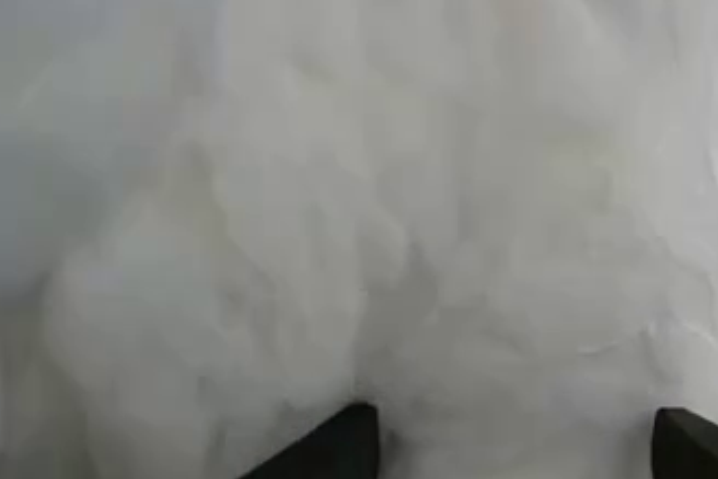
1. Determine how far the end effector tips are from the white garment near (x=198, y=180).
2.3 in
